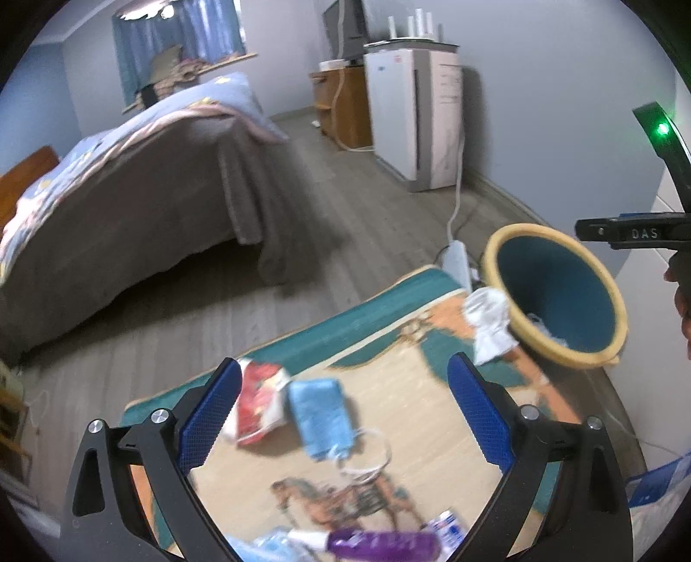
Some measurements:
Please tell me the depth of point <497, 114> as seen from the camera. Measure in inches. About 26.3 in
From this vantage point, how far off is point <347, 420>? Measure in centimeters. About 22.5 cm
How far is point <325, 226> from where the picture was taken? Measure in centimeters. About 87.8 cm
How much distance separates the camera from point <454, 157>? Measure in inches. About 35.3 in
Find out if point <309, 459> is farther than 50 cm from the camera No
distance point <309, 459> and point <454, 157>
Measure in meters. About 1.063 m
